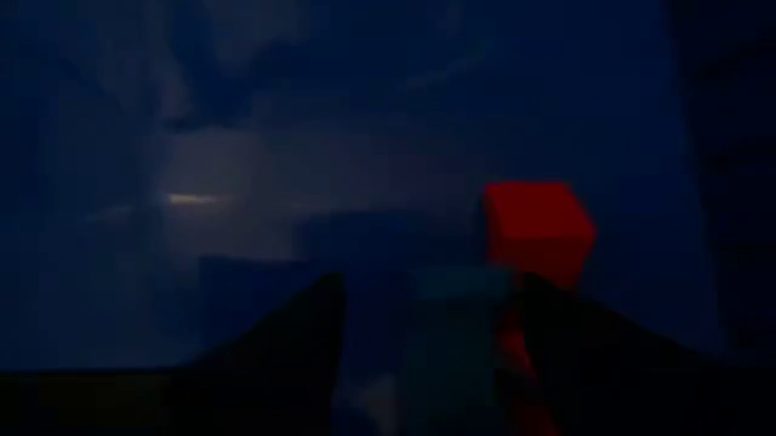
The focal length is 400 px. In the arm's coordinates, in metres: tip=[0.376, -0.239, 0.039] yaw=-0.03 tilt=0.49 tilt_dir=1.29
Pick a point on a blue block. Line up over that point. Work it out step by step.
Blue block: pixel (455, 317)
Going straight down, the gripper lands at: (429, 287)
Offset right in the picture ≈ 0.007 m
Offset up in the picture ≈ -0.009 m
Picture right, in the arm's axes = (cos(yaw), sin(yaw)) = (cos(-0.03), sin(-0.03)) = (1.000, -0.030)
Picture up, in the arm's axes = (-sin(yaw), cos(yaw)) = (0.030, 1.000)
Move = offset right × picture right + offset up × picture up = 0.007 × (1.000, -0.030) + (-0.009) × (0.030, 1.000) = (0.007, -0.009) m
New position = tip + move = (0.376, -0.239) + (0.007, -0.009) = (0.383, -0.248) m
Distance to move = √(0.007² + (-0.009)²) = 0.011 m
Lined up before the move (within 0.02 m)? 0.011 < 0.02, so yes
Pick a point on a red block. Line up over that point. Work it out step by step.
Red block: pixel (538, 230)
Going straight down, the gripper lands at: (429, 287)
Offset right in the picture ≈ 0.033 m
Offset up in the picture ≈ 0.016 m
Picture right, in the arm's axes = (cos(yaw), sin(yaw)) = (cos(-0.03), sin(-0.03)) = (1.000, -0.030)
Picture up, in the arm's axes = (-sin(yaw), cos(yaw)) = (0.030, 1.000)
Move = offset right × picture right + offset up × picture up = 0.033 × (1.000, -0.030) + 0.016 × (0.030, 1.000) = (0.033, 0.015) m
New position = tip + move = (0.376, -0.239) + (0.033, 0.015) = (0.409, -0.224) m
Distance to move = √(0.033² + 0.015²) = 0.036 m
Lined up before the move (within 0.02 m)? 0.036 ≥ 0.02, so no
